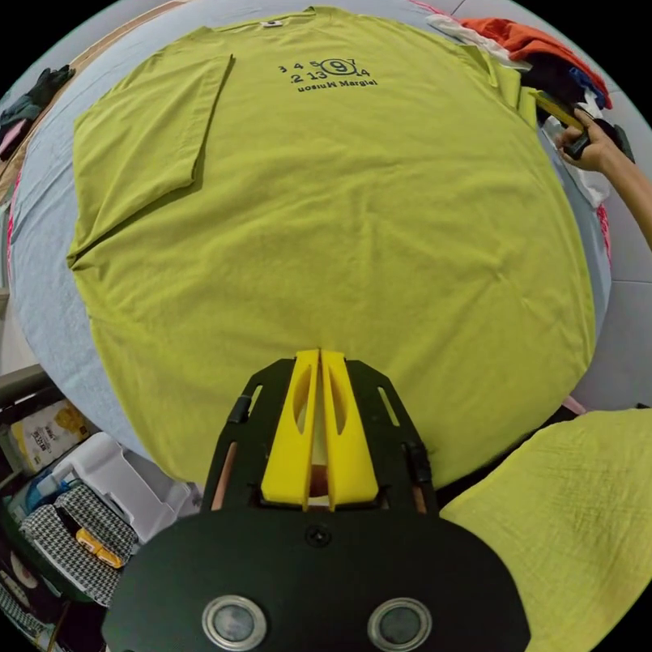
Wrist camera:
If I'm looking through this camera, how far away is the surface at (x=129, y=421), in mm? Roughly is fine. 178
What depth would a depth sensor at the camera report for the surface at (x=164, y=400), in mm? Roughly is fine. 188
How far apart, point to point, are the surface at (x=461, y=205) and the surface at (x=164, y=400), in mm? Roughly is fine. 387
